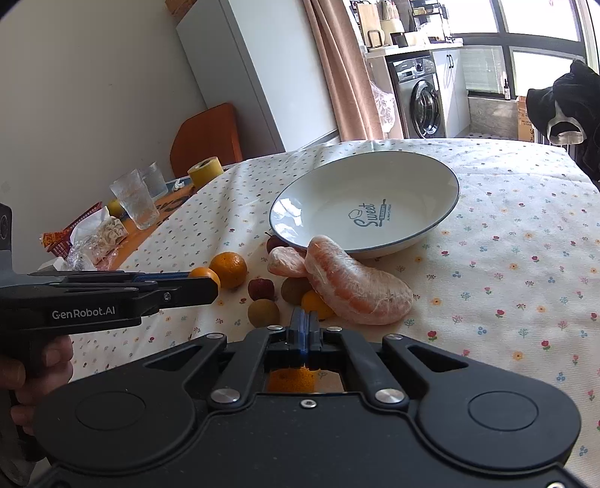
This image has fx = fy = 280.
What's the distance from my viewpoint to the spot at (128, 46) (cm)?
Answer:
89.8 cm
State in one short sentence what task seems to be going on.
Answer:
Someone seems to be using hand-held grippers to pick up fruit from the table, perhaps to put it in the dish.
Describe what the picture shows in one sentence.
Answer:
Black grippers, one of them hand-held, reach over a table with a floral-patterned cloth, where small fruits and a large peeled citrus segment lie near a white dish, with a washing machine in the background.
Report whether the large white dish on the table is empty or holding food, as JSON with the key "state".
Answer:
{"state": "empty"}
